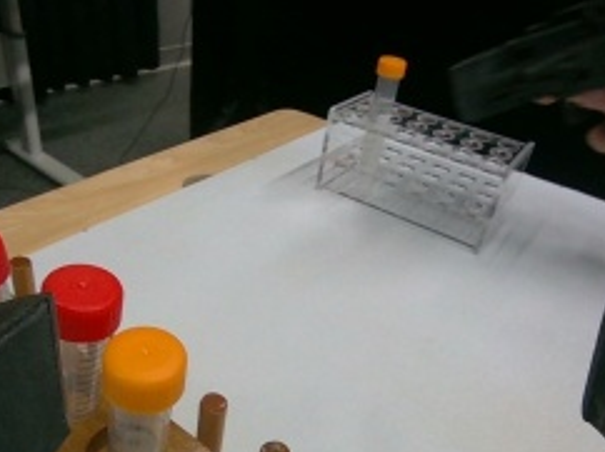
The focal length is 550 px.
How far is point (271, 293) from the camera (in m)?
0.366
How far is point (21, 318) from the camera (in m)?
0.076
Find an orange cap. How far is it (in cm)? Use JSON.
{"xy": [146, 355], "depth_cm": 13.3}
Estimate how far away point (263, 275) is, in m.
0.381
